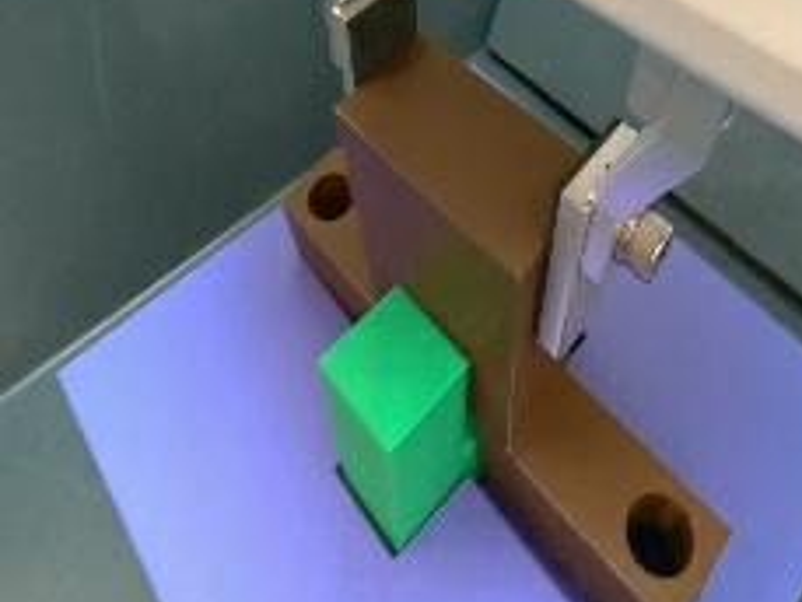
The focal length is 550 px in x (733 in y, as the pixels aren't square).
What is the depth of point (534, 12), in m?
0.37
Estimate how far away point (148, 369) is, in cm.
21.2
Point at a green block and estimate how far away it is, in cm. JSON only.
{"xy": [397, 386], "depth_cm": 14.9}
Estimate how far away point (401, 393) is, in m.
0.15
